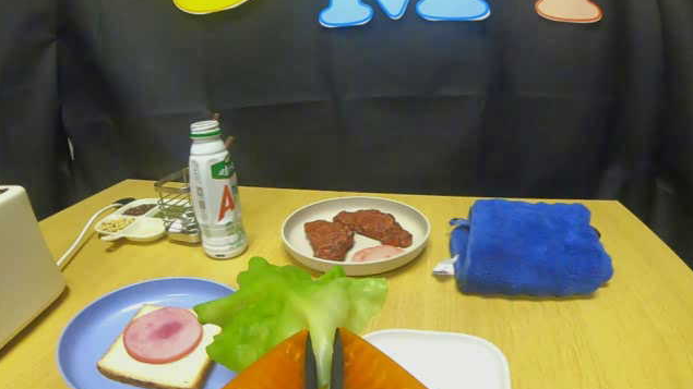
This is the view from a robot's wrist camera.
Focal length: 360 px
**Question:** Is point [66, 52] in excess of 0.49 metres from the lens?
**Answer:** yes

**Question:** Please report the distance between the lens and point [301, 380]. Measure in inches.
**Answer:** around 4.0 inches

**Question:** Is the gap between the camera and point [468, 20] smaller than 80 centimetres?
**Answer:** yes

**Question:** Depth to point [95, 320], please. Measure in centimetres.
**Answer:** around 27.9 centimetres

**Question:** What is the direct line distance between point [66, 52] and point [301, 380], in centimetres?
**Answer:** around 122.1 centimetres

